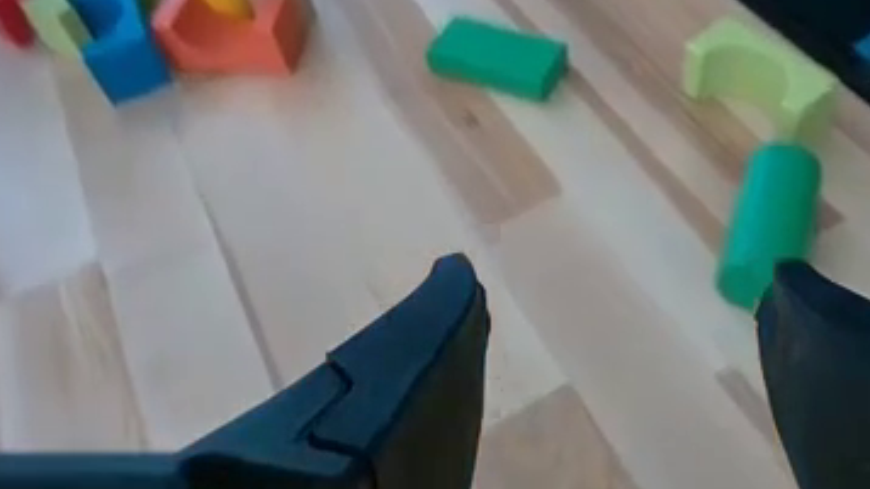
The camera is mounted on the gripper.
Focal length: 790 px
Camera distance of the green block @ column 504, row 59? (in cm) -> 36.2 cm
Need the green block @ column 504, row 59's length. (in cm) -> 6.5 cm
